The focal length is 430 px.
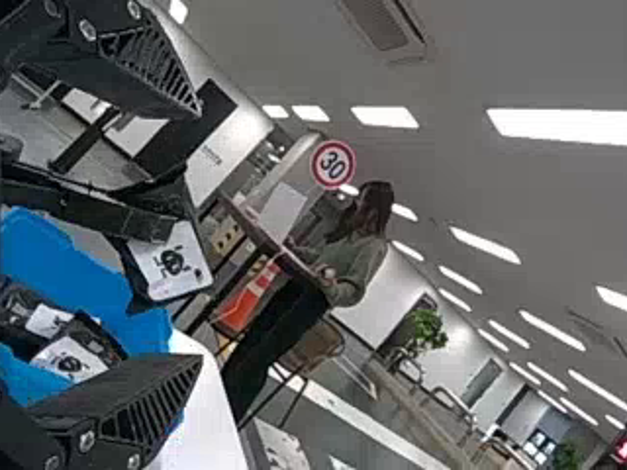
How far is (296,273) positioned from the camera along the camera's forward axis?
1.929 m

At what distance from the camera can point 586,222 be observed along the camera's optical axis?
3.142m

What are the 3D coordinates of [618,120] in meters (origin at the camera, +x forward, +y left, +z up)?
(2.114, -1.633, 0.617)

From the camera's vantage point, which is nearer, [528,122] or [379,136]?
[528,122]

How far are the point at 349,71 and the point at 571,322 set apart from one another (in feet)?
12.803

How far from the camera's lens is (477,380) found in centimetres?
669.0

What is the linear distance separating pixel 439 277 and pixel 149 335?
687.3cm

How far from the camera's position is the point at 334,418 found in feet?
13.165

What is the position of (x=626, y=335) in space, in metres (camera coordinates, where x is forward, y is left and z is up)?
(4.116, -3.262, -1.057)

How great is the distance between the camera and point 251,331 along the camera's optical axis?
2.096 m

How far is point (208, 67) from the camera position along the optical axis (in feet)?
23.447

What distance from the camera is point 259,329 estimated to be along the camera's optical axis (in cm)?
204.5

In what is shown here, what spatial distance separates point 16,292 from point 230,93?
7222mm

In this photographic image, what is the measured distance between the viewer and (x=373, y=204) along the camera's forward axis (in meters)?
2.193

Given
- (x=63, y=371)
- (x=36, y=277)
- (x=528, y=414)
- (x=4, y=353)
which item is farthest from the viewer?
(x=528, y=414)

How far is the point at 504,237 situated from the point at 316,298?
325.2 centimetres

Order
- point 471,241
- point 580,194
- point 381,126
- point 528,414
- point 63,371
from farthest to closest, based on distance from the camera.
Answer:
point 528,414
point 471,241
point 381,126
point 580,194
point 63,371

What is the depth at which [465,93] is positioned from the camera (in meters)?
3.060

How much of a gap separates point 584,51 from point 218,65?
623.3 centimetres

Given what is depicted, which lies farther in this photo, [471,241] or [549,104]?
[471,241]

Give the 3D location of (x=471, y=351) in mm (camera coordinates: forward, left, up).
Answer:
(6827, -2621, -1936)

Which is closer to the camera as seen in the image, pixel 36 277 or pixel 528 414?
pixel 36 277

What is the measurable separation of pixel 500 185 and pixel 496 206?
16.87 inches
